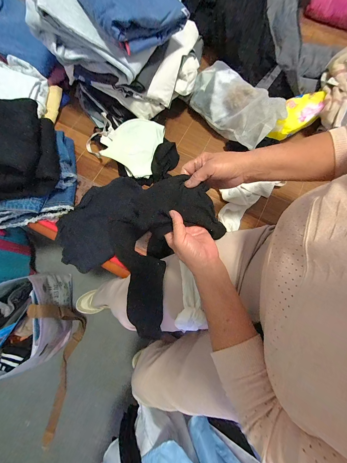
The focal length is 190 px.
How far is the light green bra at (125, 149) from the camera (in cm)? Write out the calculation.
Edge pixels: (87, 141), (151, 163)
Actual size ≈ 19.3 cm
Size in pixels = sqrt((151 - 87)^2 + (163 - 141)^2) = 68 px
Depth = focal length * actual size / size in pixels = 190 * 19.3 / 68 = 53.9 cm
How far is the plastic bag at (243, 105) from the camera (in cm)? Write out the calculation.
Edge pixels: (195, 82), (272, 129)
Actual size ≈ 25.6 cm
Size in pixels = sqrt((272 - 195)^2 + (129 - 82)^2) = 90 px
Depth = focal length * actual size / size in pixels = 190 * 25.6 / 90 = 54.0 cm
